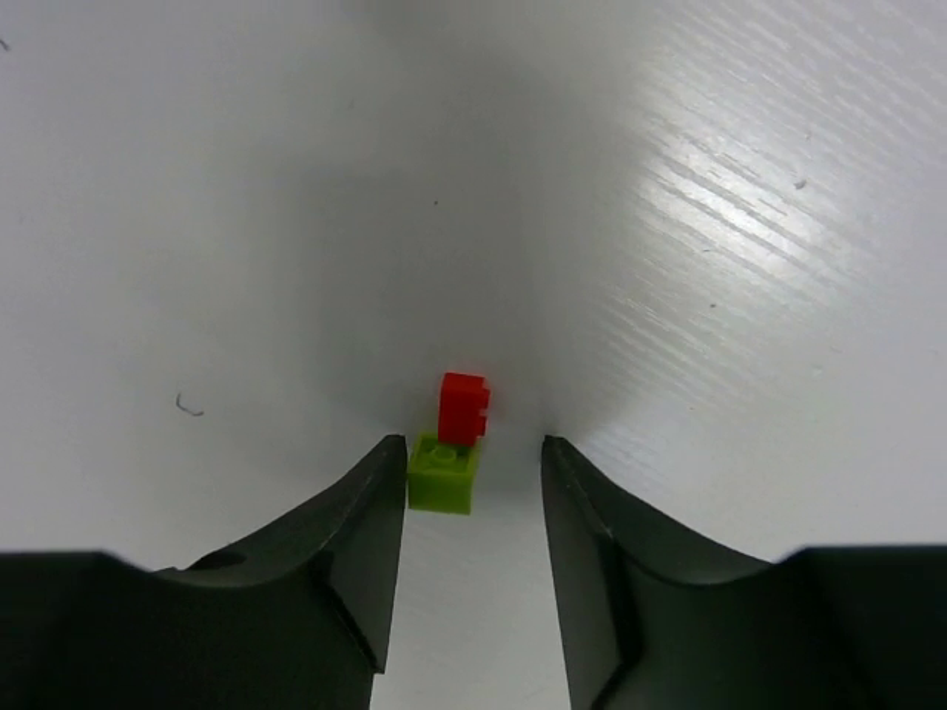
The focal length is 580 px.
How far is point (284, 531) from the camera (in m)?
0.085
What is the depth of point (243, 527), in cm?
17.4
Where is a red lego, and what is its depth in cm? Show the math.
Position in the image: (465, 395)
Opposite edges: (459, 445), (467, 375)
Apparent size = √((467 - 459)² + (445 - 375)²) = 70 px
Actual size ≈ 1.8 cm
Distance from the camera = focal length × actual size / apparent size = 580 × 1.8 / 70 = 14.9 cm
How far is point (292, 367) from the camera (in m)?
0.146
